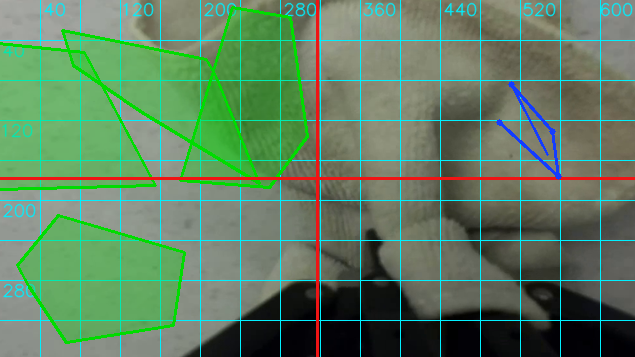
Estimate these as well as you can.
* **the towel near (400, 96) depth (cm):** 15
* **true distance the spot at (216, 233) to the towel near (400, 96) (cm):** 10
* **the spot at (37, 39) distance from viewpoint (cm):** 18
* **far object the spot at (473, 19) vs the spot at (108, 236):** spot at (108, 236)
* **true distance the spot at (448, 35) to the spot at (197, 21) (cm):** 8
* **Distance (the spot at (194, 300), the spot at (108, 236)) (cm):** 5
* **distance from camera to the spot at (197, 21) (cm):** 16
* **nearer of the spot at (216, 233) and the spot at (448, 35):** spot at (448, 35)
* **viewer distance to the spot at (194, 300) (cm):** 22
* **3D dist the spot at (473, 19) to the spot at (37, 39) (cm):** 16
